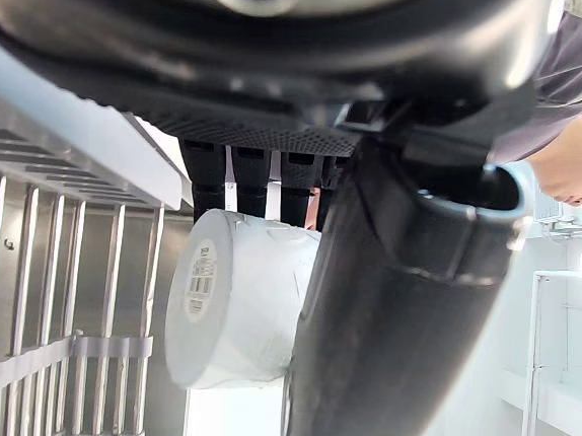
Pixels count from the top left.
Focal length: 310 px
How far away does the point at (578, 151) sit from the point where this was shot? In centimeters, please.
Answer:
62.0cm
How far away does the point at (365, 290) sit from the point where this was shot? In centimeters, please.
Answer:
5.9cm
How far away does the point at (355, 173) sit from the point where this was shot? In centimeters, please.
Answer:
6.5cm
